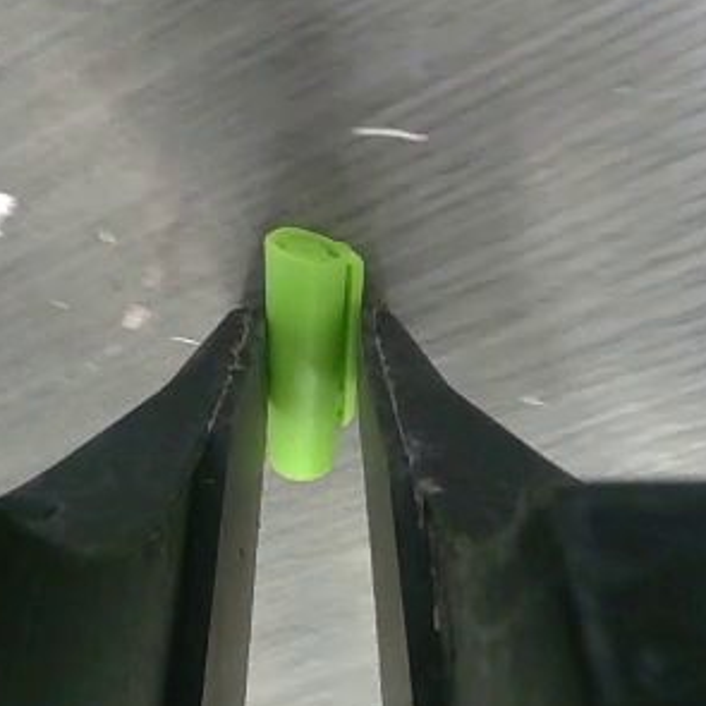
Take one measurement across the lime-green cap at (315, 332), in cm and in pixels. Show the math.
Actual size ≈ 4.0 cm
Edge pixels: (313, 232), (318, 476)
Size in pixels = √((318 - 313)² + (476 - 232)²) = 244 px
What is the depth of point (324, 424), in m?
0.147
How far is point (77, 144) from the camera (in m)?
0.141
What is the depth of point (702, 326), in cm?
14.5
